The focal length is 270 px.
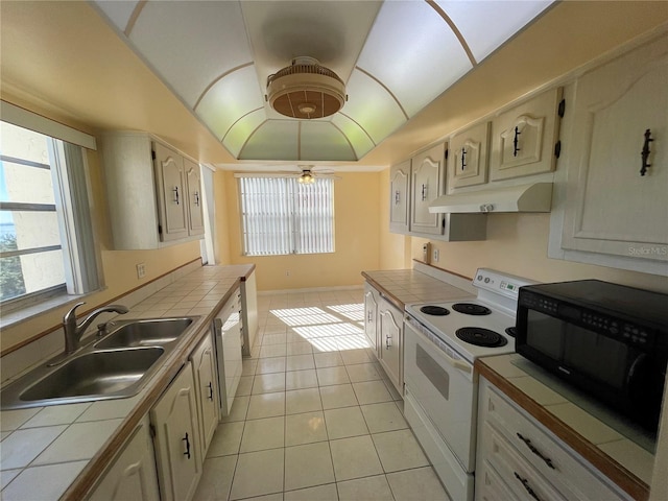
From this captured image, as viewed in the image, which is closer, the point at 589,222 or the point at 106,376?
the point at 589,222

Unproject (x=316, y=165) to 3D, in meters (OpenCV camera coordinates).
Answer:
(-0.24, -1.20, 3.77)

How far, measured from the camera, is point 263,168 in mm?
4449

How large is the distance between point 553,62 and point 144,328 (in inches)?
102

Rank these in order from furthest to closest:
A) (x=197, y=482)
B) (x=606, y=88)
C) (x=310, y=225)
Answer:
(x=310, y=225)
(x=197, y=482)
(x=606, y=88)

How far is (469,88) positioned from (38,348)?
2.49 m

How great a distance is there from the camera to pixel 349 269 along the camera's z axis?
536cm

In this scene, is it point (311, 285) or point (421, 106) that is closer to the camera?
point (421, 106)

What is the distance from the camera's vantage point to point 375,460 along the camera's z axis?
1741 mm

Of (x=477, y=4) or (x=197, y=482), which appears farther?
(x=197, y=482)

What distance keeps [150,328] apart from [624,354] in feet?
7.56

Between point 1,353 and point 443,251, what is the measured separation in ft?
9.81

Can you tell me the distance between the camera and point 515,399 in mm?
1033

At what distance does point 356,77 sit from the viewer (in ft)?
6.68

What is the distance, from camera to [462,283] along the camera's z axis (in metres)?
2.35

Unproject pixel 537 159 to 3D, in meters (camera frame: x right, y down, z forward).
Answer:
(1.01, -0.45, 1.33)

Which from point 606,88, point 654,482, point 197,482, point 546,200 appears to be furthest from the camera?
point 197,482

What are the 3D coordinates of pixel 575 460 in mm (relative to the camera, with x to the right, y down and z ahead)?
(750, 653, 832)

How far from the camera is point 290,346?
3230mm

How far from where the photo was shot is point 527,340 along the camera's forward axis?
120cm

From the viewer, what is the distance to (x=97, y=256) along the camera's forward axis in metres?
1.76

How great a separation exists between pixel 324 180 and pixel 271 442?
4.15m

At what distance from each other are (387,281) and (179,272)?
2.20 meters
